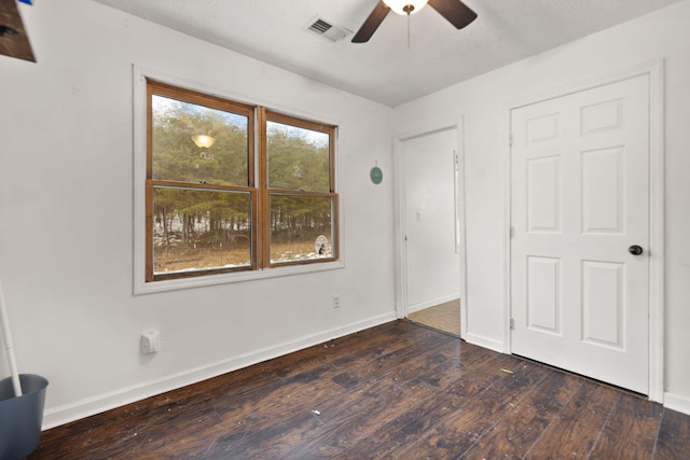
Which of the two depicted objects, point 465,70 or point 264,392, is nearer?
point 264,392

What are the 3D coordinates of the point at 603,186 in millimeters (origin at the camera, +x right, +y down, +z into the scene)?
(1844, -308, 2230)

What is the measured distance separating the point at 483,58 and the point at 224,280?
279 cm

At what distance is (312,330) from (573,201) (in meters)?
2.43

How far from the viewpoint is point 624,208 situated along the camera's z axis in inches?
84.3

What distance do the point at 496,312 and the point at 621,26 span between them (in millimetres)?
2309

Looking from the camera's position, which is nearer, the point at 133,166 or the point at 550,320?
the point at 133,166

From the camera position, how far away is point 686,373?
1923mm

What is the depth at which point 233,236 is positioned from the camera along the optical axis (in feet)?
8.39

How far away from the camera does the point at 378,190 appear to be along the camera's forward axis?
141 inches

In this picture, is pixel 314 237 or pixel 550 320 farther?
pixel 314 237

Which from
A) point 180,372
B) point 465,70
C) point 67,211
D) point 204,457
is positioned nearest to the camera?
point 204,457

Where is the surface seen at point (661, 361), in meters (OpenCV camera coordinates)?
(2.03, 0.84, 2.00)

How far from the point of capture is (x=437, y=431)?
1749 mm

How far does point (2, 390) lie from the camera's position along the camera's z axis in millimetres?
1605

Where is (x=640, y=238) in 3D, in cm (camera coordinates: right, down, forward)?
(197, 6, 208)

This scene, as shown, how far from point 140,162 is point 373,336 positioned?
2.51 metres

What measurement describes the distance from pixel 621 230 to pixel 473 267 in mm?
1125

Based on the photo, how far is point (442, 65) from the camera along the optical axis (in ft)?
8.85

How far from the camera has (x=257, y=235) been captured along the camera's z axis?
8.77 ft

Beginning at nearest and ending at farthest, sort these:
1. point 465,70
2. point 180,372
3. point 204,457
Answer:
point 204,457 < point 180,372 < point 465,70

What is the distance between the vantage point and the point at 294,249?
296cm

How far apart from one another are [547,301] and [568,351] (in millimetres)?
393
